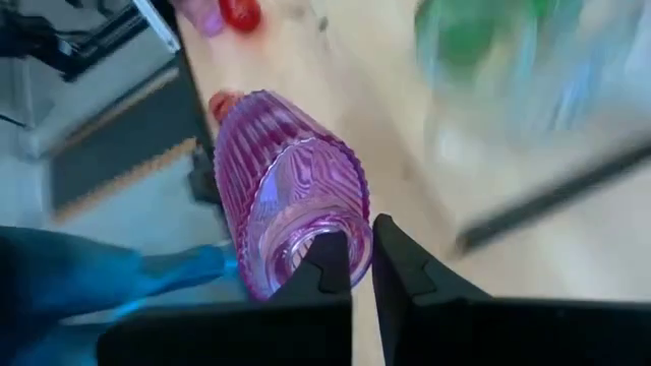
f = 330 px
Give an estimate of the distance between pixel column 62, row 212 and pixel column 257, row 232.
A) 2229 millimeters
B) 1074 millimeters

A)

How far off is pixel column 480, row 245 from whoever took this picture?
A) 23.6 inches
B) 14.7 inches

B)

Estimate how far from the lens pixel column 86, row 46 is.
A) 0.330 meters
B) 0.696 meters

B)

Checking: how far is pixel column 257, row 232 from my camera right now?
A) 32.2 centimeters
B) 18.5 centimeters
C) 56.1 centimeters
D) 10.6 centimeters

D)

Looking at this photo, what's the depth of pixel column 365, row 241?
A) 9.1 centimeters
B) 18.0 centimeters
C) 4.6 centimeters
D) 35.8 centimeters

A)

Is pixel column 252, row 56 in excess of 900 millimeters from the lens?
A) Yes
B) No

B)

